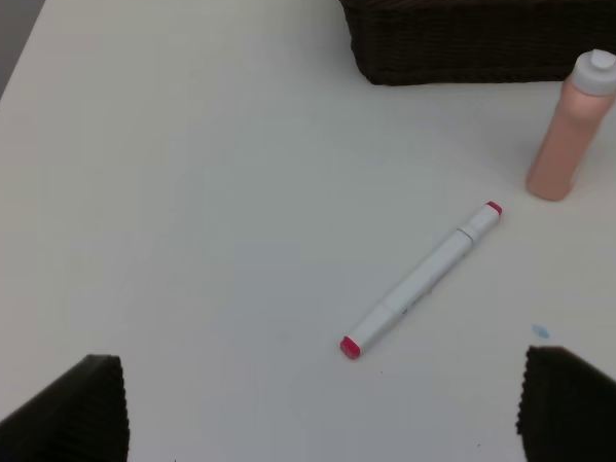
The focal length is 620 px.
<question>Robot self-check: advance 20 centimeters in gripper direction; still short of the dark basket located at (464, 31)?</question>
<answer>yes</answer>
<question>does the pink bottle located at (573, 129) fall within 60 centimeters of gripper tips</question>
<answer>yes</answer>
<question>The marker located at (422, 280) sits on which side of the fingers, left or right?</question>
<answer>right</answer>
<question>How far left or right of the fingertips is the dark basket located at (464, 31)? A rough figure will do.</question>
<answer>11 centimeters right</answer>
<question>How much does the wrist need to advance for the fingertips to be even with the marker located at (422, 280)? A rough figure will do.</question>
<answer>24 centimeters</answer>
